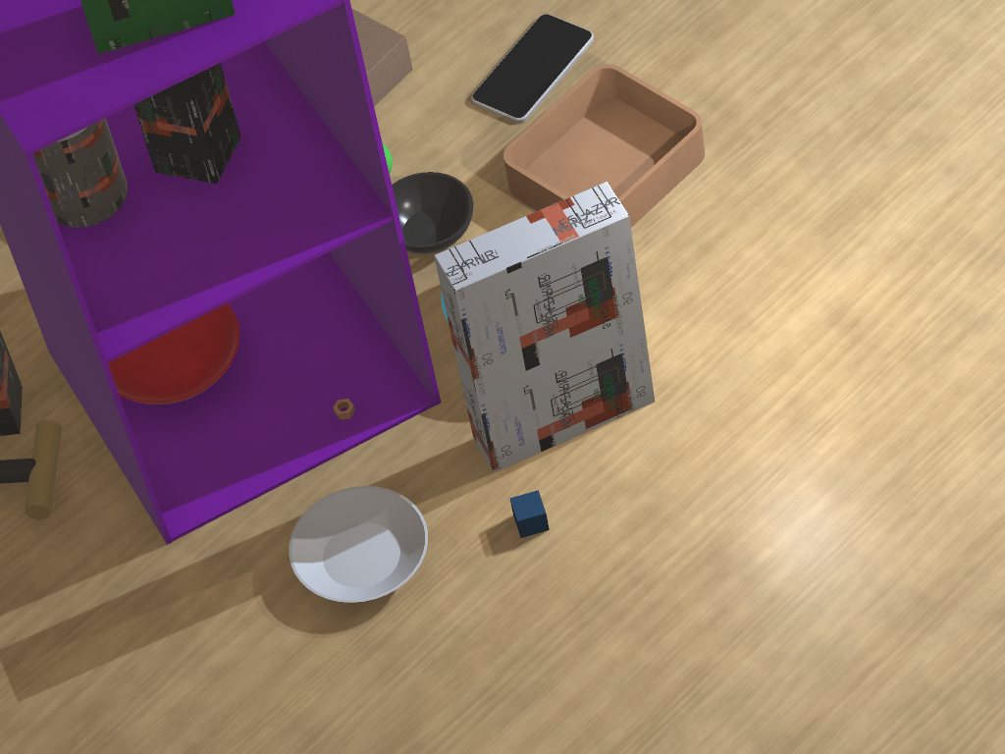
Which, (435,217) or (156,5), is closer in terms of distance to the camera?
(156,5)

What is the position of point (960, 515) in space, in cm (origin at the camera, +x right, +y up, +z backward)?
(45.8, -13.9, -315.8)

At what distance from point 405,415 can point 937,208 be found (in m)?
0.619

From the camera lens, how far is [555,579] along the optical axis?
3.170 m

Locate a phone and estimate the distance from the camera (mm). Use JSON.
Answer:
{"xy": [532, 68], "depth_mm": 3590}

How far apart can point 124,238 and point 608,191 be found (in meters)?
0.479

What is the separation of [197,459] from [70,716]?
1.056ft

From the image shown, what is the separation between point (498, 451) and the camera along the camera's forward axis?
3.236m

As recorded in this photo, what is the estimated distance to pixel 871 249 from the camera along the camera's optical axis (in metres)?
3.380

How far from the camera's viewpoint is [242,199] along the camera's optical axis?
3.118m

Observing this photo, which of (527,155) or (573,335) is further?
(527,155)

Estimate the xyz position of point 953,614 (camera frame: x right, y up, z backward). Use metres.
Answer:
(0.441, -0.232, -3.089)

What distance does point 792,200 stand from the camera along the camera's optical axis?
11.268 feet

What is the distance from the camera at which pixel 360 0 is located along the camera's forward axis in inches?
145.72

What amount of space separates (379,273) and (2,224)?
15.36 inches

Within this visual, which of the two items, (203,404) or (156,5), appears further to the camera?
(203,404)

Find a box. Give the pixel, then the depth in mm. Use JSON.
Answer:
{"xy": [548, 326], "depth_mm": 3124}

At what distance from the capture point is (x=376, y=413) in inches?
130.66

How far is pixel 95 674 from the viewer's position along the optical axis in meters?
3.168
